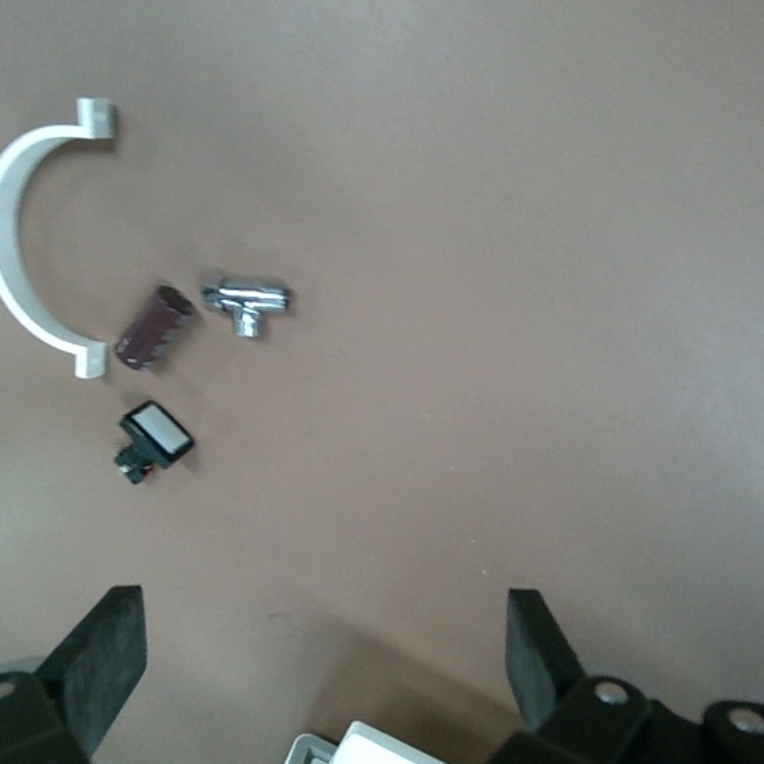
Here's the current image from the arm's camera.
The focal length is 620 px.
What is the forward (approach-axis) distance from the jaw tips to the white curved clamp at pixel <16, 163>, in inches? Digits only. 11.5
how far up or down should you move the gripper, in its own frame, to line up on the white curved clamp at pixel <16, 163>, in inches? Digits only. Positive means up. 7.8
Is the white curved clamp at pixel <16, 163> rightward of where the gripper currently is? no
